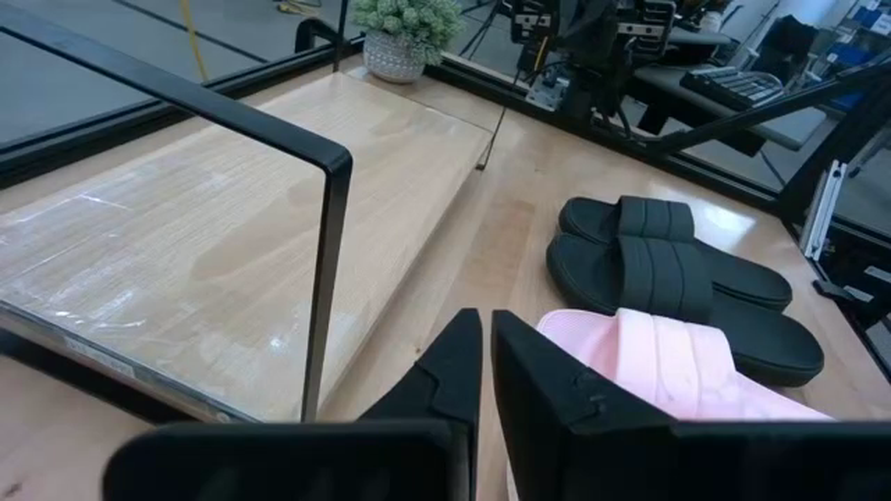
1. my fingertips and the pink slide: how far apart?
About 211 millimeters from the pink slide.
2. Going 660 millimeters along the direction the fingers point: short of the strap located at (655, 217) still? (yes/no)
no
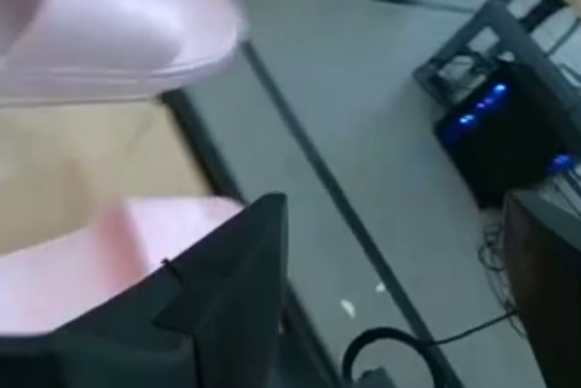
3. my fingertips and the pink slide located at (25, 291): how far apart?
About 312 millimeters from the pink slide located at (25, 291).
